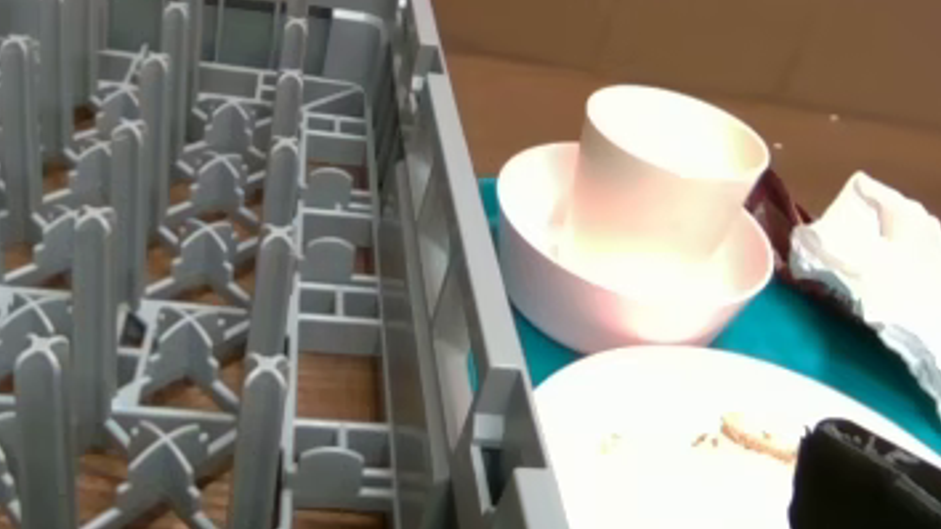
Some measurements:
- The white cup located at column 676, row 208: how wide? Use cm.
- 6.4 cm
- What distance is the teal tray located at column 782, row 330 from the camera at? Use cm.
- 39.7 cm
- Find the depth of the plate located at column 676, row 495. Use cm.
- 29.6 cm
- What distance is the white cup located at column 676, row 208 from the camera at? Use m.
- 0.334 m
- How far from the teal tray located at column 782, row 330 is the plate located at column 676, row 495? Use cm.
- 13.6 cm
